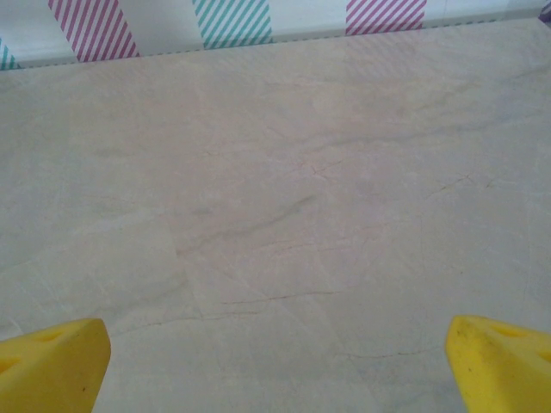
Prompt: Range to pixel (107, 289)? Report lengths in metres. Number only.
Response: 0.195

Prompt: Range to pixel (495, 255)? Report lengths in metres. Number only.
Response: 0.179

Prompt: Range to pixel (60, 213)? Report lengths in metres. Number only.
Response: 0.241

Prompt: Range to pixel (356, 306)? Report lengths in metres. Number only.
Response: 0.170

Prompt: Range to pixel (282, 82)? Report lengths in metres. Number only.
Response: 0.324

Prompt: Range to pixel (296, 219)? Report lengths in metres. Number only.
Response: 0.211

